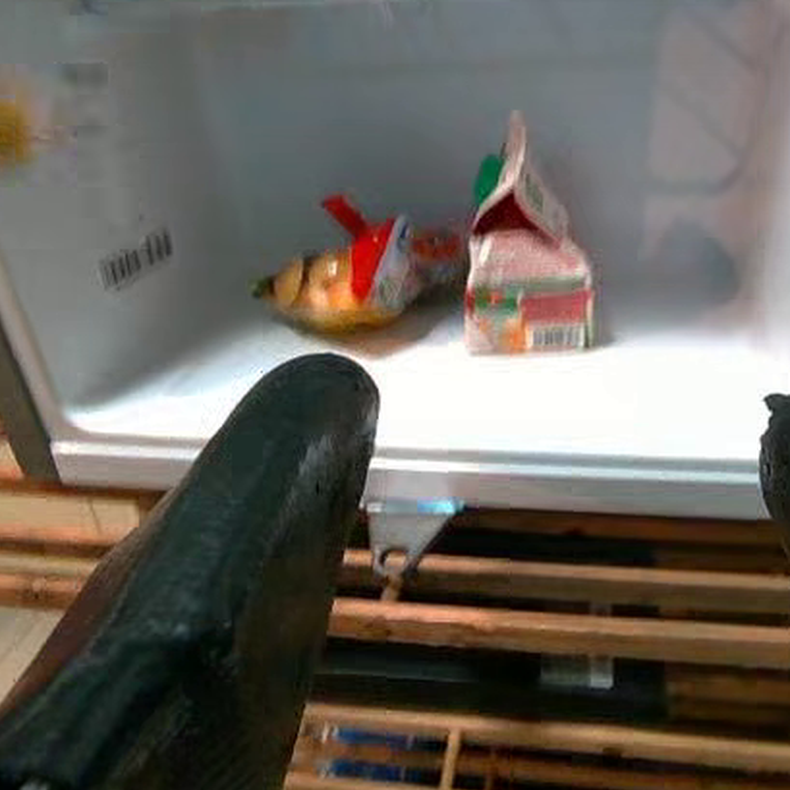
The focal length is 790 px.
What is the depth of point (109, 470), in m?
0.40
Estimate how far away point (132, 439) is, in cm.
39.4
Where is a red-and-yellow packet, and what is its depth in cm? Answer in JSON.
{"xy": [346, 281], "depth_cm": 43.0}
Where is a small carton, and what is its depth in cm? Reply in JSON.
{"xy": [524, 265], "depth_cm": 41.1}
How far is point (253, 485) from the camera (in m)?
0.07
